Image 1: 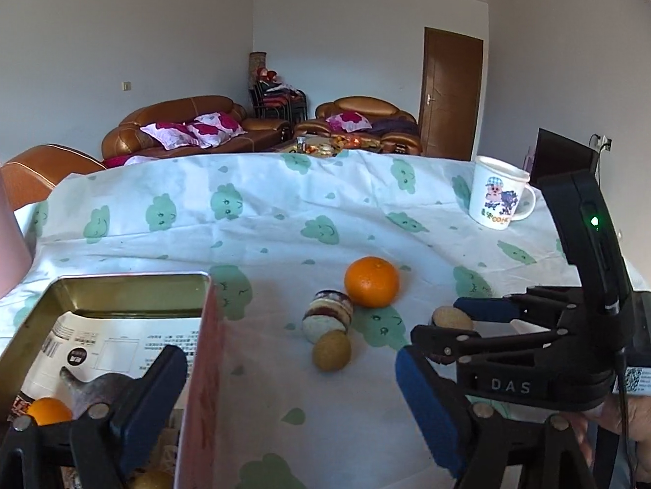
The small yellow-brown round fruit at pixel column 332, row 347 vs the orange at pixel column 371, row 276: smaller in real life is the small yellow-brown round fruit.
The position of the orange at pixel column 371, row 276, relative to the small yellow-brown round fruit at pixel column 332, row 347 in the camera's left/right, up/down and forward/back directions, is 3.7 cm right, 4.4 cm up and 4.9 cm forward.
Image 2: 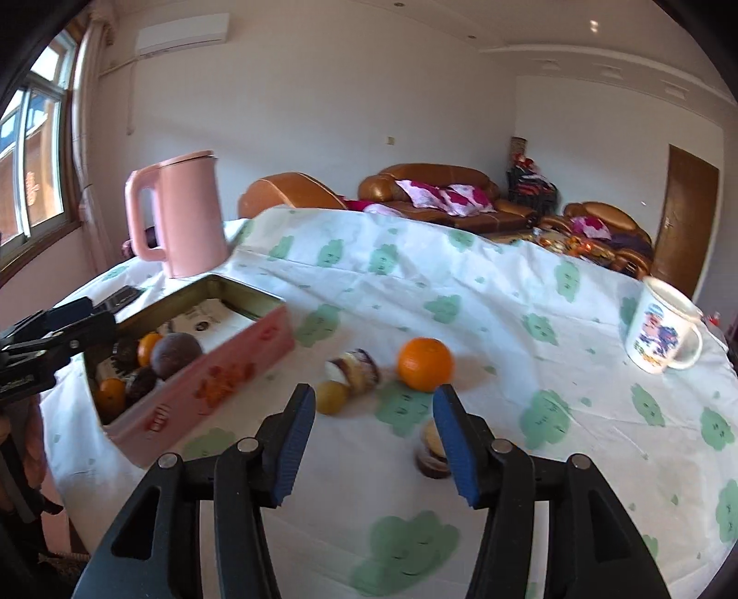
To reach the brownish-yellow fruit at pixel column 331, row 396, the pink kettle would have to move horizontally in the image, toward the right.
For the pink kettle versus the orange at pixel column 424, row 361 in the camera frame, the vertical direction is up.
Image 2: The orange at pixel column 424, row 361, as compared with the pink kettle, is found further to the right in the image.
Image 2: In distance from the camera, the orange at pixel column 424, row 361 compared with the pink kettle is closer.
